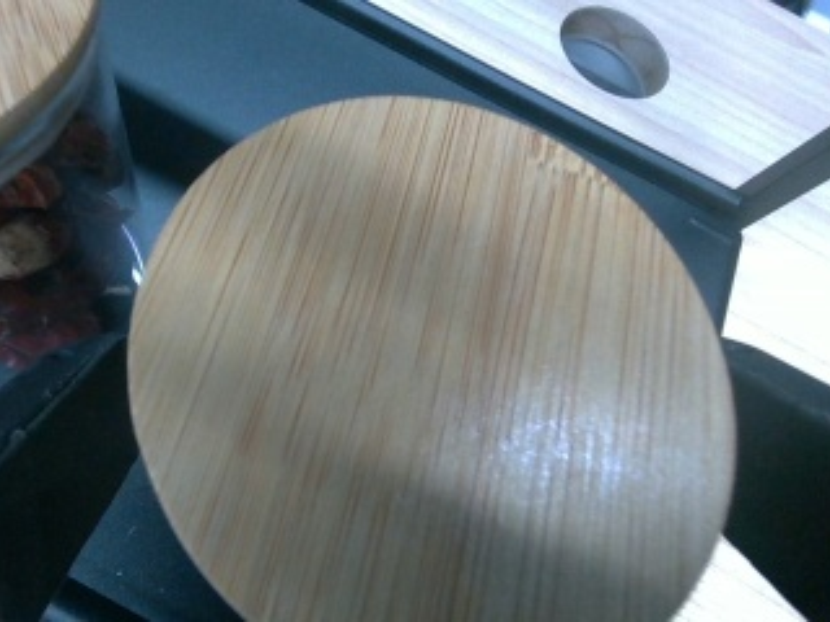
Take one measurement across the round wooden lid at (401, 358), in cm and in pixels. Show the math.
Actual span ≈ 5.6 cm
Endpoints: (130, 357), (722, 361)
Span in pixels = sqrt((722 - 130)^2 + (361 - 357)^2) = 592 px
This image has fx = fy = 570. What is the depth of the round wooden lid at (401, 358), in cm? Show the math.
Distance from the camera = focal length * actual span / span in pixels = 570 * 5.6 / 592 = 5.4 cm
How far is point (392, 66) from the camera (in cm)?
19.7
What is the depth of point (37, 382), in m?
0.07
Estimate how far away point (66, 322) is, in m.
0.11
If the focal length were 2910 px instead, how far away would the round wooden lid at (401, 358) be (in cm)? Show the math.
Distance from the camera = focal length * actual span / span in pixels = 2910 * 5.6 / 592 = 27.5 cm
